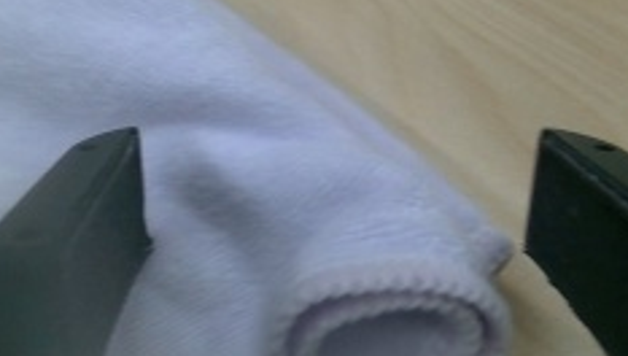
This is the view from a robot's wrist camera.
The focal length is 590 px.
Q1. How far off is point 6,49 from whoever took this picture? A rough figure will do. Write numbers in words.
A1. fifteen centimetres

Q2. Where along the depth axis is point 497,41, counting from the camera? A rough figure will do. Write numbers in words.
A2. fifteen centimetres

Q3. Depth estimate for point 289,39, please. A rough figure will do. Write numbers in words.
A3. sixteen centimetres

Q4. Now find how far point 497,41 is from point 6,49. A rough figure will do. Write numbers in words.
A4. thirteen centimetres

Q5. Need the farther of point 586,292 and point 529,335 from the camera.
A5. point 529,335

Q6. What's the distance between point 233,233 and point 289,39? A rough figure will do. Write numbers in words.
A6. seven centimetres

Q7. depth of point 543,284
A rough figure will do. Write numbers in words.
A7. twelve centimetres

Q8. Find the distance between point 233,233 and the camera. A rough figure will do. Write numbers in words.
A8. eleven centimetres

